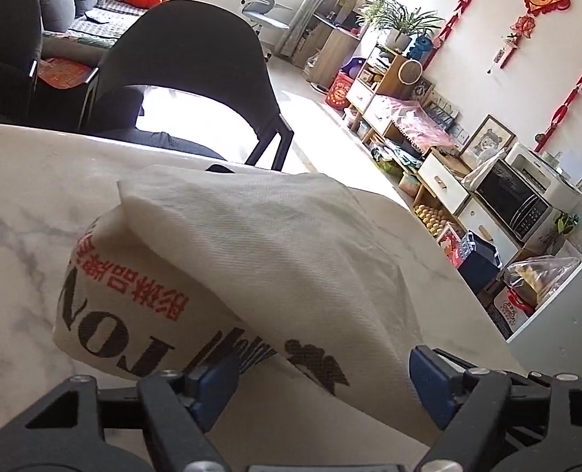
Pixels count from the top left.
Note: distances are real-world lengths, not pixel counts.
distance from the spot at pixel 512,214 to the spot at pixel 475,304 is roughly 6 ft
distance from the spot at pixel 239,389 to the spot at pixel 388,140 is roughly 10 ft
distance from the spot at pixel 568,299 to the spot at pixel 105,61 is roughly 6 ft
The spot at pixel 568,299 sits 5 ft from the camera.
